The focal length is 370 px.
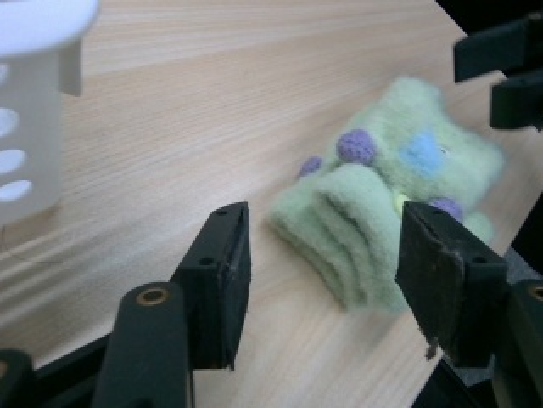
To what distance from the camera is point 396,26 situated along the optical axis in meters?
0.31

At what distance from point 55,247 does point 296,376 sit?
3.67 inches

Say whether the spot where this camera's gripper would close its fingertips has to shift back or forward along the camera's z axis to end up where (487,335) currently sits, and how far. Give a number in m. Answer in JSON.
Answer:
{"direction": "back", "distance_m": 0.043}

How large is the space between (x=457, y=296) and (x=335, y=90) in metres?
0.18

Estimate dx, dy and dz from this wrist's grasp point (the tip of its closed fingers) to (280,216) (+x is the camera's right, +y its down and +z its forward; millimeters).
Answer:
(-14, -2, 42)

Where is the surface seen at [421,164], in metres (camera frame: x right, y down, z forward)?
(0.067, -0.018, 0.158)

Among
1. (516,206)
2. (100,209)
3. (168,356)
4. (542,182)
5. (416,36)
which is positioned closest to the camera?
(168,356)

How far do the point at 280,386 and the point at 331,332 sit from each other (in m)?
0.03

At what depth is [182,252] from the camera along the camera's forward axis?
0.14 meters

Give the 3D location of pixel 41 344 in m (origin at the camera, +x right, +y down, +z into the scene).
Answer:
(-0.066, 0.040, 0.110)

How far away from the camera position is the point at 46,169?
0.11 metres

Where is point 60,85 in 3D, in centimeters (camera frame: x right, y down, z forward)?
(-4.6, -2.6, 8.4)

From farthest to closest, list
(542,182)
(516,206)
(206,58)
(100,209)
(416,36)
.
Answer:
1. (416,36)
2. (542,182)
3. (516,206)
4. (206,58)
5. (100,209)

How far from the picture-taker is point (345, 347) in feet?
0.48

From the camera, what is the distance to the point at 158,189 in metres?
0.15

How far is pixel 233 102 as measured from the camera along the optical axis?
18.8cm

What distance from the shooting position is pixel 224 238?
3.33 inches

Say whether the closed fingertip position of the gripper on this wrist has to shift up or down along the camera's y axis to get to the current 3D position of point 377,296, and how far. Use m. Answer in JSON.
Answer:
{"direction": "down", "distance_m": 0.029}

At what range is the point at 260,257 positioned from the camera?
5.98 inches

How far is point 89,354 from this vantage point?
66 millimetres

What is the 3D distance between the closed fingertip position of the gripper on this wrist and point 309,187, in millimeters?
46

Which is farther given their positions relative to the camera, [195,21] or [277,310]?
[195,21]

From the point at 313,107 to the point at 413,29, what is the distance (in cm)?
18.0

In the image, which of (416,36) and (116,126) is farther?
(416,36)

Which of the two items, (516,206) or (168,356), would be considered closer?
(168,356)

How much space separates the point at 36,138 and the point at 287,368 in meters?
0.11

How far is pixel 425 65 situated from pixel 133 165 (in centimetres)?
25.3
